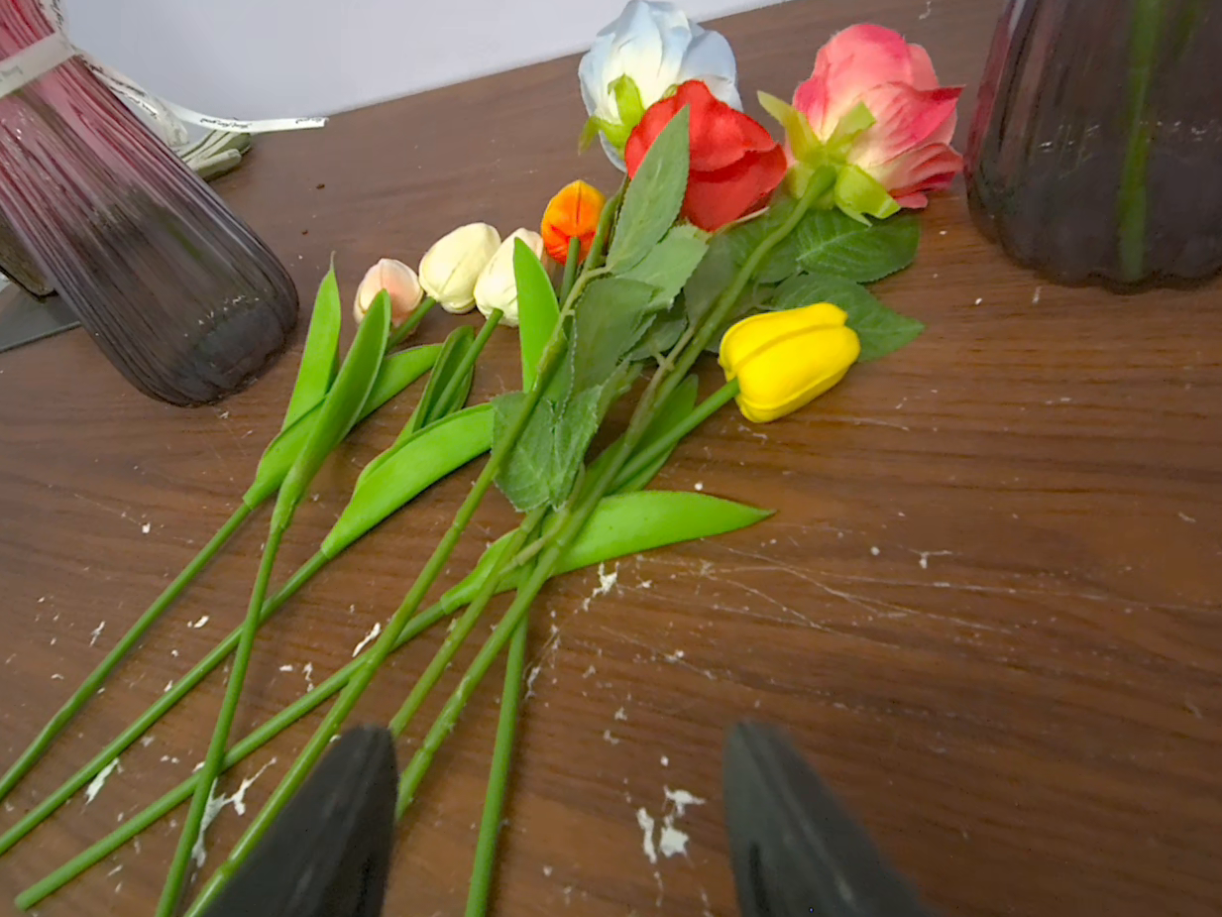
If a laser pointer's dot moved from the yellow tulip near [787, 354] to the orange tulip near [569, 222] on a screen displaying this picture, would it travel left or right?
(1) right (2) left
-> (2)
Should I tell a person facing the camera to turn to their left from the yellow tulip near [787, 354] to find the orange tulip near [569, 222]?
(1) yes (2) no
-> (2)
